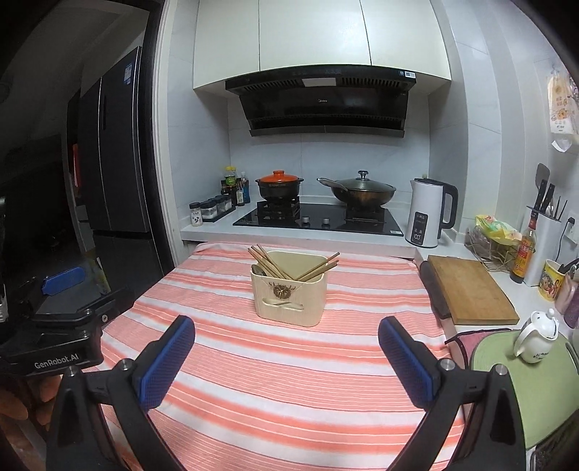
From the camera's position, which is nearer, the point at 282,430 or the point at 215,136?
the point at 282,430

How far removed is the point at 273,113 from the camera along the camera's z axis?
3.407 feet

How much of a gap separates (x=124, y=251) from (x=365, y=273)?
133.4 cm

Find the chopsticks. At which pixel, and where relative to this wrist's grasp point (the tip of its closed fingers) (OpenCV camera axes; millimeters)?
[270,265], offset (-39, -1, 414)

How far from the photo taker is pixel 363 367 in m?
0.370

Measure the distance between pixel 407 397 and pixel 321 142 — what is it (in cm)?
126.9

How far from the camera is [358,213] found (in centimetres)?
98.2

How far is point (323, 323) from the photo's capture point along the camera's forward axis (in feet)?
1.633

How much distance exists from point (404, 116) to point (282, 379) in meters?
1.212

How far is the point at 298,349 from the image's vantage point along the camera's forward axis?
0.432 m

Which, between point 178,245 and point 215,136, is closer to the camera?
point 178,245

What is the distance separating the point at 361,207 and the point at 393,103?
0.579 metres

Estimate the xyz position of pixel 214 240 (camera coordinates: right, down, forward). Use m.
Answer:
(-0.311, -0.046, 0.936)

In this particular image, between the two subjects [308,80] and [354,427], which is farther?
[308,80]

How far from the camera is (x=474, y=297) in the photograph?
0.392 meters

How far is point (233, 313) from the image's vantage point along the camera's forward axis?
54.0 centimetres

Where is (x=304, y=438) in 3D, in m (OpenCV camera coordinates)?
(0.030, 0.290, 0.251)

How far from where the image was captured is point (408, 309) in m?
0.498
